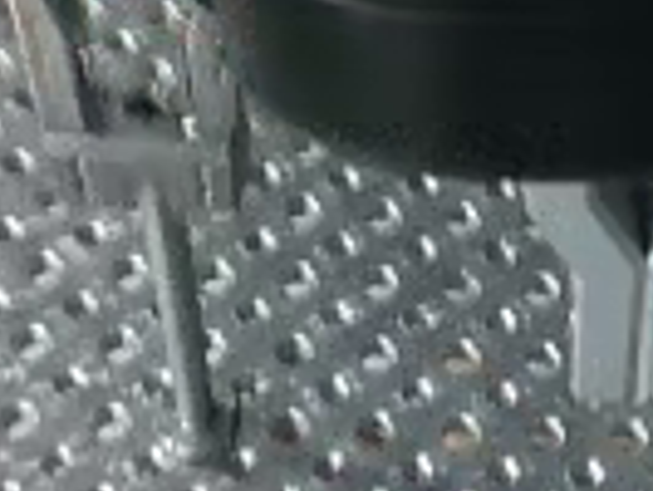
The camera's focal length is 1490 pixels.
How much distance separates the camera from the forked clip @ column 144, row 164? Answer in metres. Format: JSON
Answer: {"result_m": 0.241}
What's the z-distance of point column 297, row 409 from the camera? Answer in metres. Format: JSON
Answer: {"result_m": 0.350}
Along the viewing direction, how far away is the thin post @ column 179, row 292? Answer in metres. Format: JSON
Answer: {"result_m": 0.290}
Find which of point column 61, row 12 and point column 336, row 243 lies farther from the camera. Format: JSON
Answer: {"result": "point column 336, row 243"}
Could you work out the distance between point column 61, row 12 and point column 41, row 449? Answer in metres. Format: JSON
Answer: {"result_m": 0.149}
Between the forked clip @ column 144, row 164 and point column 61, row 434, what's the distance? Answer in metres. Format: JSON
Answer: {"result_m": 0.124}
How far away from the viewer does point column 351, row 179 sit? Answer in metres. Format: JSON
Answer: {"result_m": 0.384}
